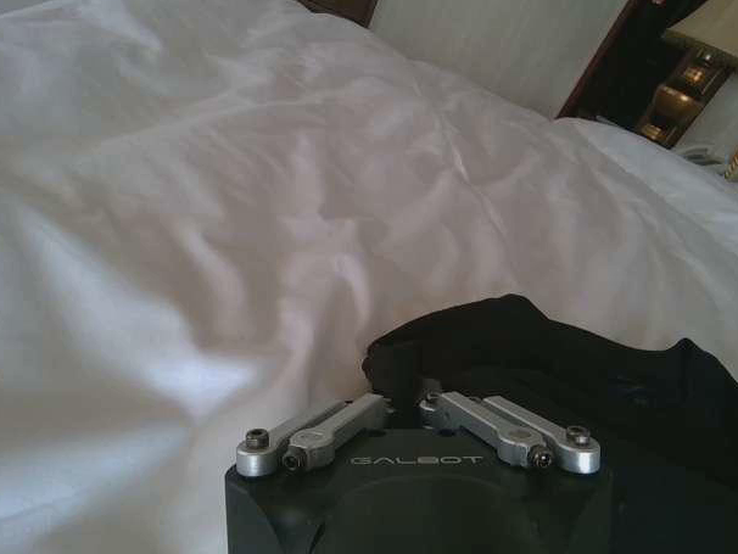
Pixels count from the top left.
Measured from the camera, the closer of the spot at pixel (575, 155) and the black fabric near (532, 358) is the black fabric near (532, 358).
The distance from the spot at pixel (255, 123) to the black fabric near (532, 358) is 31.7 cm.
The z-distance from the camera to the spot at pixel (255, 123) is 44.4 cm.
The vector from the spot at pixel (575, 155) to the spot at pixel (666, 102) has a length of 151.8 cm.
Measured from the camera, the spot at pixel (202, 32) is 64.4 cm away.
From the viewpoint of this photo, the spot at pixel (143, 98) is 39.7 cm away.
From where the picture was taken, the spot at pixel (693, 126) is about 228.6 cm away.
